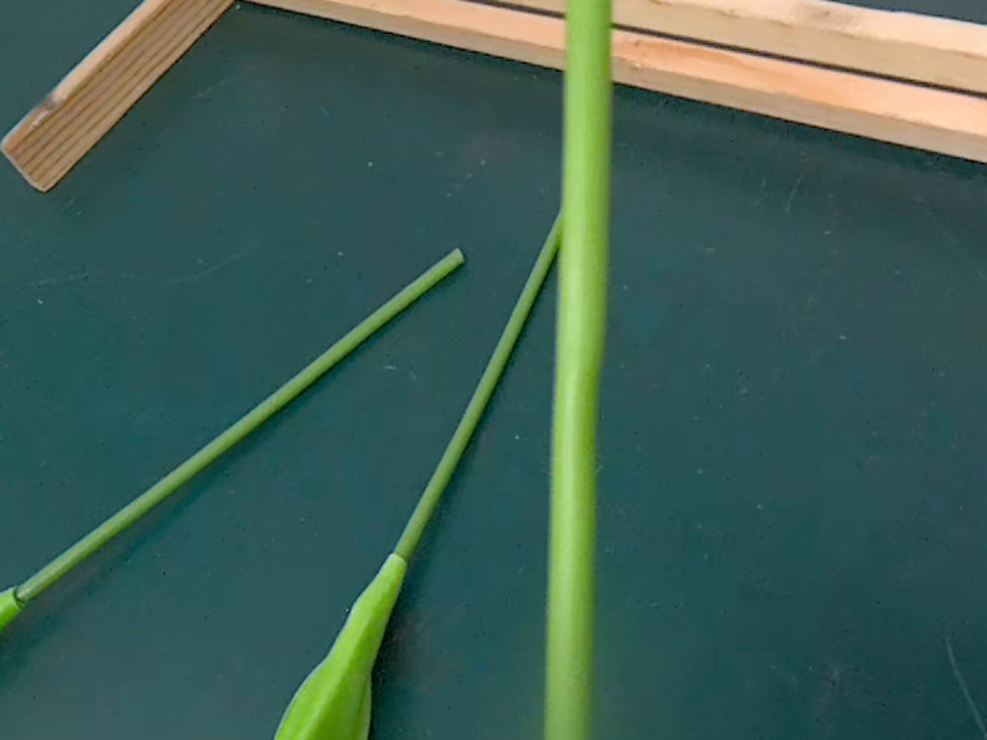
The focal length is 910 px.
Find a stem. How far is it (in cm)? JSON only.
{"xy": [450, 260], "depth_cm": 33.0}
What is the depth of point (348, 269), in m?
0.346
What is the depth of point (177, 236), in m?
0.382
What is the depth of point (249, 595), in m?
0.279
